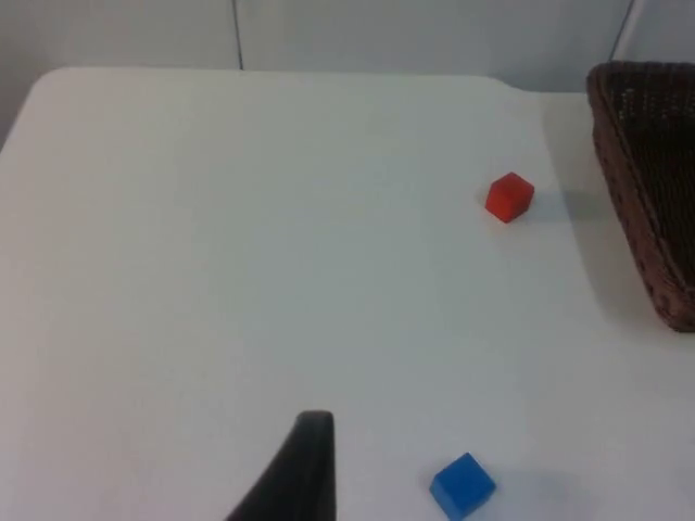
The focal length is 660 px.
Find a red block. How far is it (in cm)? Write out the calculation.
Pixel: (507, 198)
Edge pixels: (495, 216), (522, 178)
Size in pixels = sqrt((522 - 495)^2 + (216 - 178)^2) = 47 px
True size: about 4.0 cm
Depth = focal length * true size / size in pixels = 660 * 4.0 / 47 = 56.2 cm
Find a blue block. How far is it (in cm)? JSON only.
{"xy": [462, 485], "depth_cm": 42.3}
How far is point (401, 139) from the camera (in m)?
0.656
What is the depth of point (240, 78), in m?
0.704
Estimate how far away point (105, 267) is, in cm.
54.5
